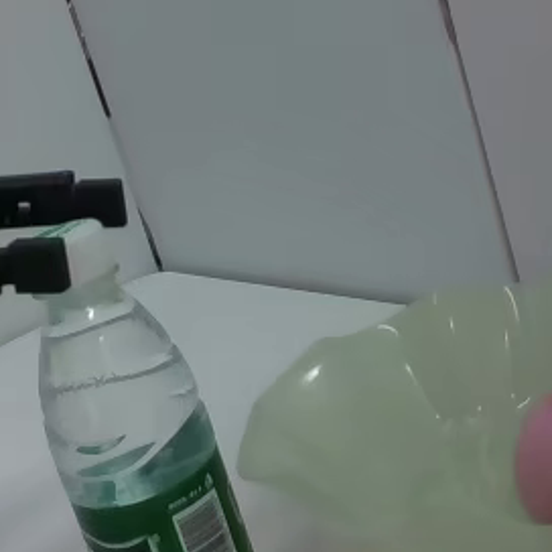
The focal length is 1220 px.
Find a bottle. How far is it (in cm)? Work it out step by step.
Pixel: (153, 500)
Endpoints: (72, 505), (218, 450)
Apparent span = √((218 - 72)² + (505 - 450)²) = 156 px
Actual span ≈ 5.8 cm
Distance = focal length × actual span / apparent span = 1220 × 5.8 / 156 = 45.4 cm
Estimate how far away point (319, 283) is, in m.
0.855
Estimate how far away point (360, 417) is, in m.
0.584
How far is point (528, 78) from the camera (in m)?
0.626
